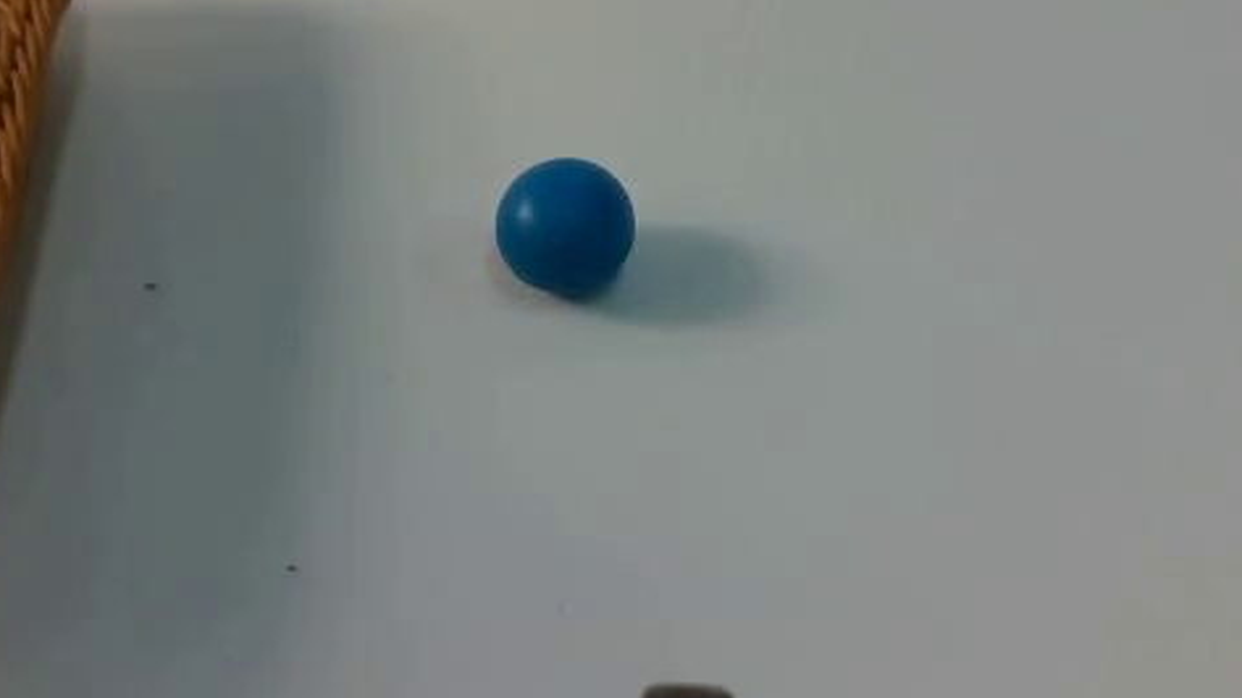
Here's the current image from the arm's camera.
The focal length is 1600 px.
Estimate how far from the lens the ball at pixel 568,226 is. about 0.490 m
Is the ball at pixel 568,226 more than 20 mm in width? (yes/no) yes
